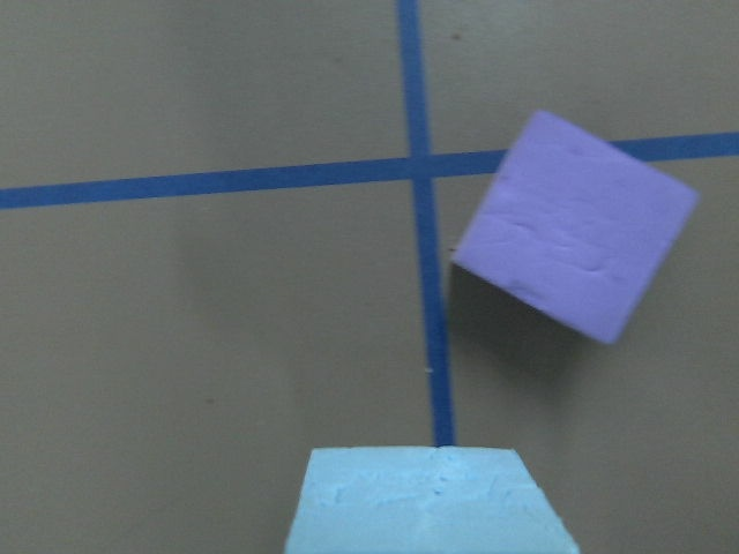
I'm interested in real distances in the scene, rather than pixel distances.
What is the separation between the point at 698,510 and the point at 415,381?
137mm

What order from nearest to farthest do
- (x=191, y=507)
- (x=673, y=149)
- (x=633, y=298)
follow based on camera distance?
(x=633, y=298)
(x=673, y=149)
(x=191, y=507)

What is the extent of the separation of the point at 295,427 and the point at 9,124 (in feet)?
0.676

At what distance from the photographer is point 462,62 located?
0.241 metres

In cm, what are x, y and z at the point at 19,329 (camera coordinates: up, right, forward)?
(-2.7, -17.6, 26.6)

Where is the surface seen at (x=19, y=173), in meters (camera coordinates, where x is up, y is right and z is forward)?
(0.050, -0.174, 0.263)

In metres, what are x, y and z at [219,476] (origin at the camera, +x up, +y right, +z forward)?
(-0.097, -0.072, 0.257)

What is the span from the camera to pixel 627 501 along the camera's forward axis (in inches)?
9.37

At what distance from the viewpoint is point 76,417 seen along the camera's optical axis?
0.264 m

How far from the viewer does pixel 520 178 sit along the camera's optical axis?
0.189 metres

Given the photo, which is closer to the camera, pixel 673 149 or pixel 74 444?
pixel 673 149

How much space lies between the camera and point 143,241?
10.17 inches

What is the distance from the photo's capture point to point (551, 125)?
188 millimetres

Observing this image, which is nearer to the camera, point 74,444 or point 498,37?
point 498,37

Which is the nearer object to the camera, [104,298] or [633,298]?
[633,298]

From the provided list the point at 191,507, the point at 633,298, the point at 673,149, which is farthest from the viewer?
the point at 191,507

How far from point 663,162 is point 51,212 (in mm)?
288

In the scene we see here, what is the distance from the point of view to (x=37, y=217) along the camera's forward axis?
0.263 metres

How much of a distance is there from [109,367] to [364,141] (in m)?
0.166

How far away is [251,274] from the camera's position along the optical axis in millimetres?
253

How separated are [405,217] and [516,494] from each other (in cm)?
14.0

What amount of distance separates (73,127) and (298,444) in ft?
0.621

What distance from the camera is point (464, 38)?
0.241 metres
